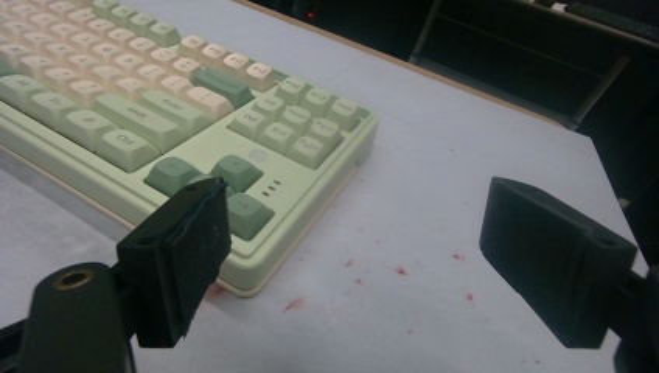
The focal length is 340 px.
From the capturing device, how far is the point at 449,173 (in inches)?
10.19

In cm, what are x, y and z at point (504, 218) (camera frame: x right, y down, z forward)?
(4.6, 0.8, 8.6)

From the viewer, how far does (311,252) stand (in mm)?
168

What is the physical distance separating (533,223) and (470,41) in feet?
5.31

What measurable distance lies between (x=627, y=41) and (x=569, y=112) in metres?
0.45

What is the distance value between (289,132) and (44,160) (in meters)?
0.12

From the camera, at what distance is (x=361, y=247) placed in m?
0.18

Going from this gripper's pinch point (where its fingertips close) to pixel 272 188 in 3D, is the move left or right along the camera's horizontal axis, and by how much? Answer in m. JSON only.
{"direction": "left", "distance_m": 0.034}

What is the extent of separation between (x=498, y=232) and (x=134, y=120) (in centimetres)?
16.7

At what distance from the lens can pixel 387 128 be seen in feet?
0.96

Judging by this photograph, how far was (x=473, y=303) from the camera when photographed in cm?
16.8

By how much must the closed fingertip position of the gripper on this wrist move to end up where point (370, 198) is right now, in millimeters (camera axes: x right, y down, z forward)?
(19, 4, 102)

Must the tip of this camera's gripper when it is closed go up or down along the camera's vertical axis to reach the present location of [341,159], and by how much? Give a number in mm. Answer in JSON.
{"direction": "up", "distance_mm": 19}

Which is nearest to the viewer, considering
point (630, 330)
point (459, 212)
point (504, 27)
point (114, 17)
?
point (630, 330)

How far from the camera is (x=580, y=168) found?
1.057ft

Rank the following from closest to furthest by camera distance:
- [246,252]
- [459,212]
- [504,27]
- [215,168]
[246,252], [215,168], [459,212], [504,27]

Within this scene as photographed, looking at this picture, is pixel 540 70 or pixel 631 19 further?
pixel 540 70

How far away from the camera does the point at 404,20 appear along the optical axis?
154.6 centimetres

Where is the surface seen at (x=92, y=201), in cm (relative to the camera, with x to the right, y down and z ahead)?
(-10.7, 0.7, 15.3)

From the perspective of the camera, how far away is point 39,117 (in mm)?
162

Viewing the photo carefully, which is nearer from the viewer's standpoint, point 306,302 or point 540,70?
point 306,302

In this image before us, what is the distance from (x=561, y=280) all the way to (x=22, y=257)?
18.1 centimetres

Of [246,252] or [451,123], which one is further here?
[451,123]

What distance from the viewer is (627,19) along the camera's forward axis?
1.12 meters

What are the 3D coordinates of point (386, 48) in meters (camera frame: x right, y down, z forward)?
(0.300, -0.684, 1.656)

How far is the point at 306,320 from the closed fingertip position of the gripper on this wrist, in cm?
6.3

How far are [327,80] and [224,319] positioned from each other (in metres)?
0.27
